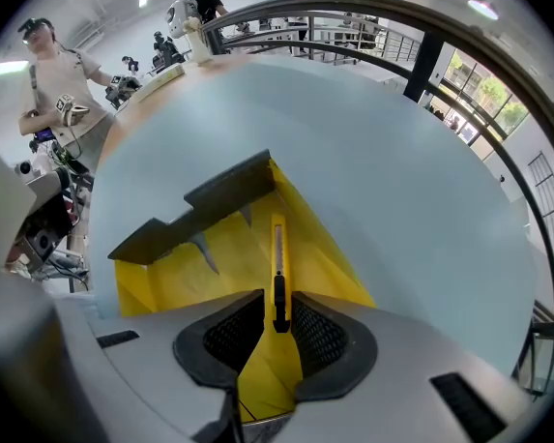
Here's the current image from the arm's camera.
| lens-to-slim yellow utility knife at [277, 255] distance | 12.3 centimetres |
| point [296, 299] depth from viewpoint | 9.8 centimetres |
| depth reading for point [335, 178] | 15.9 centimetres |
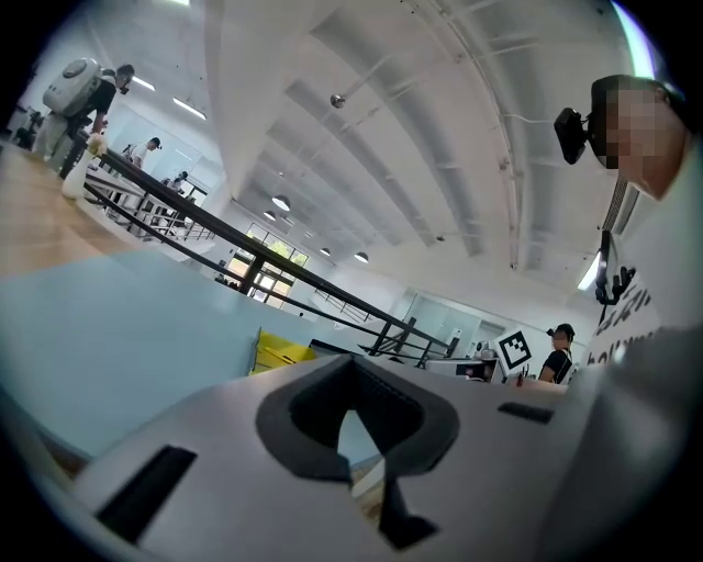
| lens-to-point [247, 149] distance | 305.1 centimetres |
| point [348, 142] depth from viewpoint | 285.5 centimetres |
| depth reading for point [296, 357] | 45.5 centimetres |
